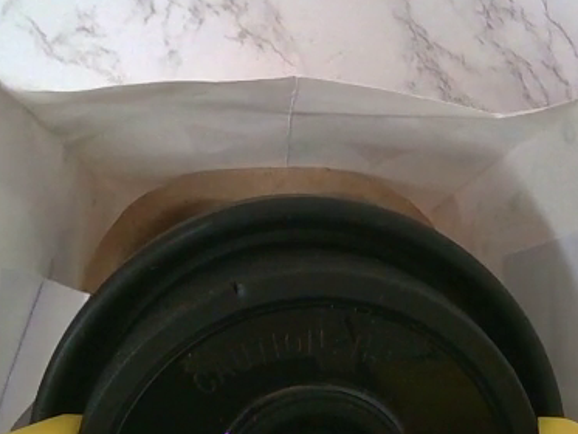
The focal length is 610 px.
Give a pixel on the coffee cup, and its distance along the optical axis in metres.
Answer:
(299, 419), 0.084 metres

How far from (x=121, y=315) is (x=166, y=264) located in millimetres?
11

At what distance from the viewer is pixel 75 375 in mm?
95

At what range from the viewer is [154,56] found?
40.3 cm

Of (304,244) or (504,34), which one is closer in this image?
(304,244)

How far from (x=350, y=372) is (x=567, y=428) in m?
0.032

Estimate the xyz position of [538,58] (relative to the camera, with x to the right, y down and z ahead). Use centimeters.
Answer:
(16.9, -10.8, 41.0)

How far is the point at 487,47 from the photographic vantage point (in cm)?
41.1

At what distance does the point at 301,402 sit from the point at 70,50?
37.5 cm

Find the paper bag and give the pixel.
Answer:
(296, 104)

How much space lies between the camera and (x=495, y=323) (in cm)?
10.0

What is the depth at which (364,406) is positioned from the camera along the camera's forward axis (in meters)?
0.084

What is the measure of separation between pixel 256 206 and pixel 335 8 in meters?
0.348

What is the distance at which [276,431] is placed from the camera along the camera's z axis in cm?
8.5

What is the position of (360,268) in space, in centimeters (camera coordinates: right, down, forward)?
(1.0, 0.7, 8.6)

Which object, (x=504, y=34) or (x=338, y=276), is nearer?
(x=338, y=276)

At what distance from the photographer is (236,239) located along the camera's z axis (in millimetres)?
97

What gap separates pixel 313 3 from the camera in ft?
1.358
